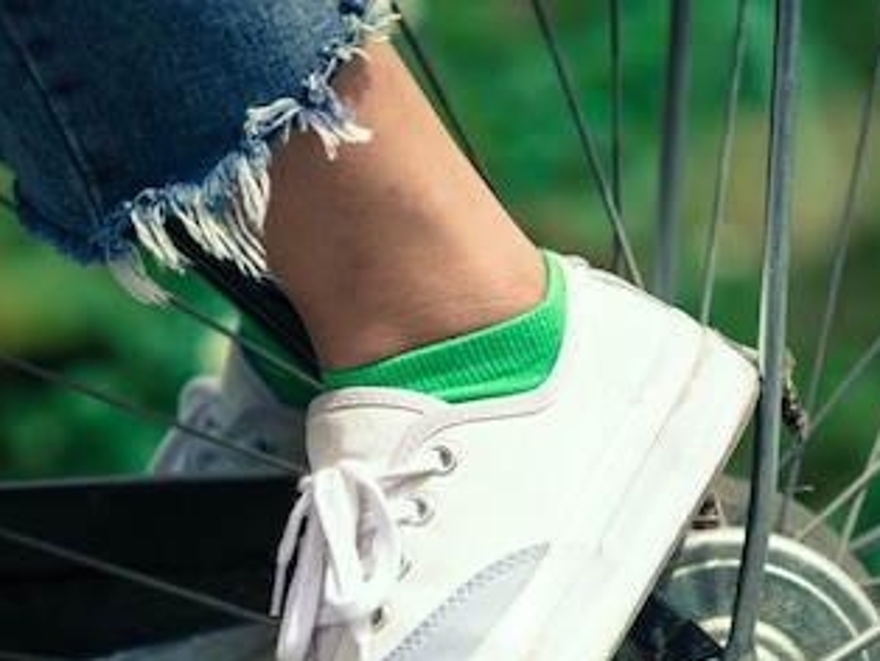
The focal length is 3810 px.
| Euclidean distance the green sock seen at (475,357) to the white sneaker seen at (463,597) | 0.08 m |
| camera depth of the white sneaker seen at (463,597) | 1.24 m |
